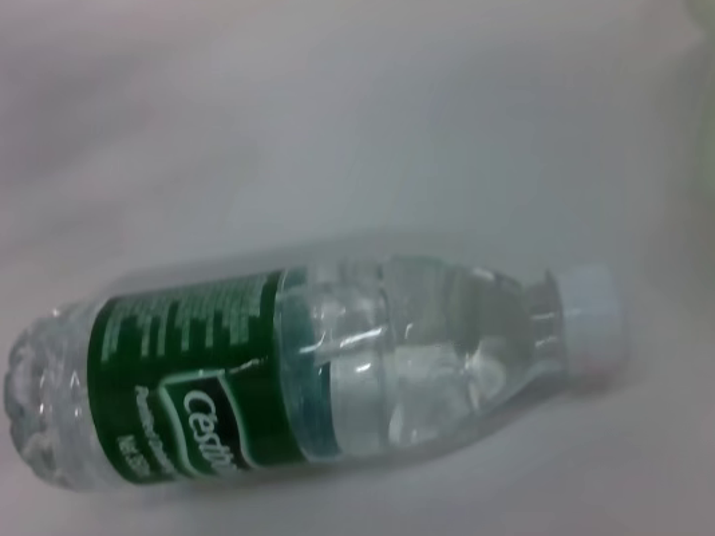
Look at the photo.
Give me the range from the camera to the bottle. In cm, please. 22.2 cm
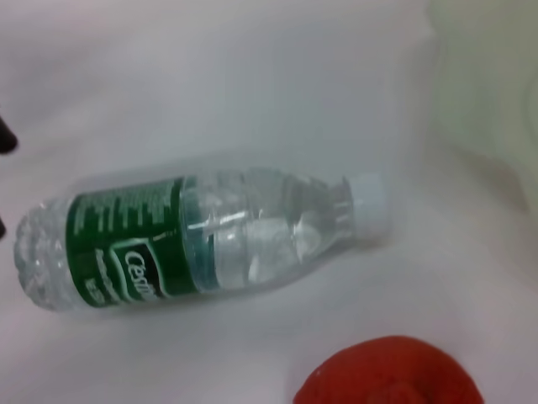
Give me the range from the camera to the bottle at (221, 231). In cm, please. 23.1 cm
